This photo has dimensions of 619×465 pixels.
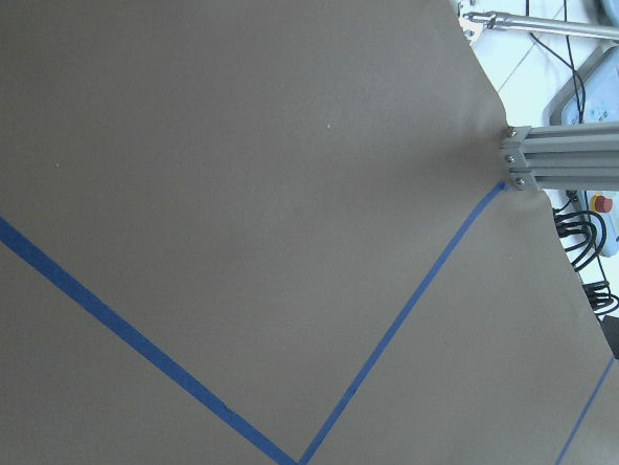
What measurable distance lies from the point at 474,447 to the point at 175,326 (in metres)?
0.395

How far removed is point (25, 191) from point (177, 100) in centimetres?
11.1

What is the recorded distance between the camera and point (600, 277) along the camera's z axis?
85.6 cm

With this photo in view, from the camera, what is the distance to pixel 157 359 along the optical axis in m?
0.339

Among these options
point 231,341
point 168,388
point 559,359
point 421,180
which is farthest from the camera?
point 559,359

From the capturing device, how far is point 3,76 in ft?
0.887

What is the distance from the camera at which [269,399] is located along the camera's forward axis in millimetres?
394

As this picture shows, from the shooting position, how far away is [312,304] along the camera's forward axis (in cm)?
40.8

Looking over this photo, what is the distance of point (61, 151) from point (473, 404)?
483 mm

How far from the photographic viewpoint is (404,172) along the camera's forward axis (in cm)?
45.0

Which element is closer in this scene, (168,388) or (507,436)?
(168,388)

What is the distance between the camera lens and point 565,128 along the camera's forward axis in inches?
18.77

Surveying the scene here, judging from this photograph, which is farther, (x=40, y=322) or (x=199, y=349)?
(x=199, y=349)

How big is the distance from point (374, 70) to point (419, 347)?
268 millimetres

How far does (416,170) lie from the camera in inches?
18.02

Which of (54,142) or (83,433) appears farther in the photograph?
(83,433)

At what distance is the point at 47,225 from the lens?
11.49 inches

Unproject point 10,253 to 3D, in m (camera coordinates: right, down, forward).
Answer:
(-0.176, 0.013, 0.283)

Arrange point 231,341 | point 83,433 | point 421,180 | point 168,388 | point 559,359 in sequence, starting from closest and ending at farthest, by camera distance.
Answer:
point 83,433 → point 168,388 → point 231,341 → point 421,180 → point 559,359

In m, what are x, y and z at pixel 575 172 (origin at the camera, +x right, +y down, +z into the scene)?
(0.261, -0.059, 0.480)

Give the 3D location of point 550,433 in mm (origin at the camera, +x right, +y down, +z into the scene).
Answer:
(318, 265, 646)

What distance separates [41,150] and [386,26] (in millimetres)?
292

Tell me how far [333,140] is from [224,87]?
0.102 metres
